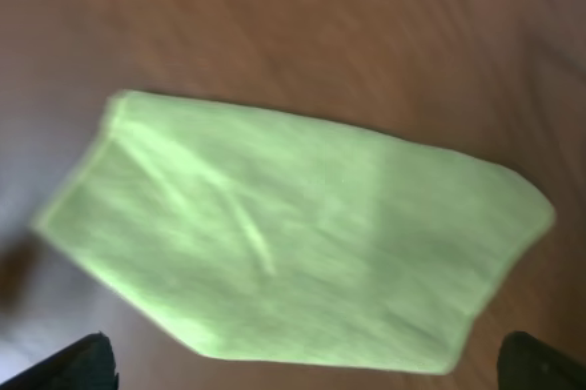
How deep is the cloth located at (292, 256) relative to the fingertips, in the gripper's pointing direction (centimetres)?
20cm
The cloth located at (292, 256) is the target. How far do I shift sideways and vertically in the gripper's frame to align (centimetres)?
left by 1cm, then down by 9cm
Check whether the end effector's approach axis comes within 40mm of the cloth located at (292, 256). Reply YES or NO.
NO
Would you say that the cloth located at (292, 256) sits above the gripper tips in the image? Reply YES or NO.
YES
